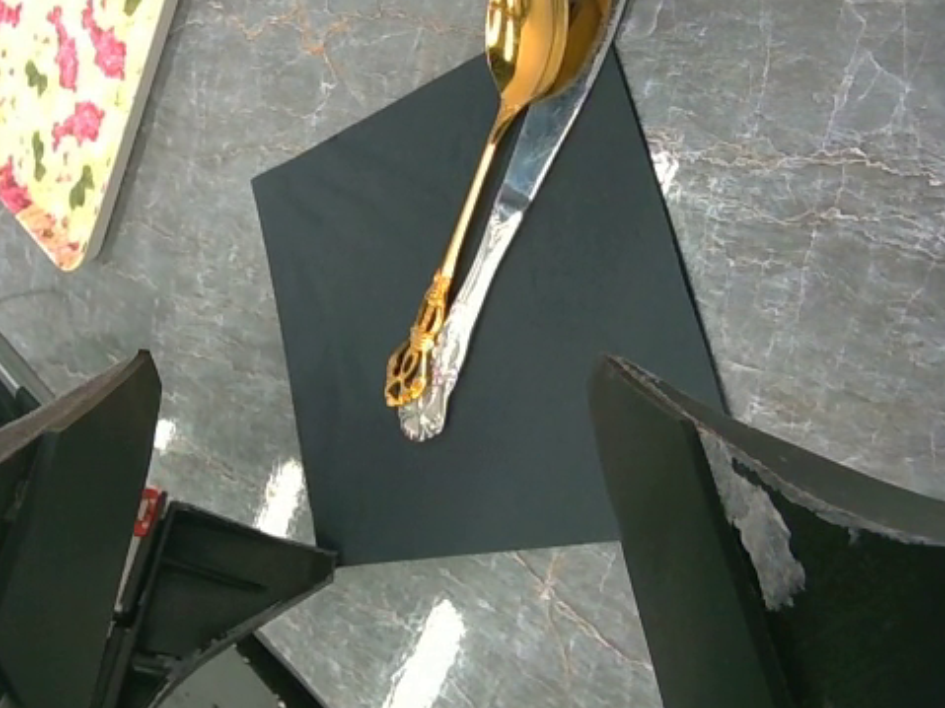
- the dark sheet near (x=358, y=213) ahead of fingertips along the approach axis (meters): 0.175
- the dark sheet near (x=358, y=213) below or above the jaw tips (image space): above
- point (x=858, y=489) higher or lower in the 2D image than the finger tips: lower
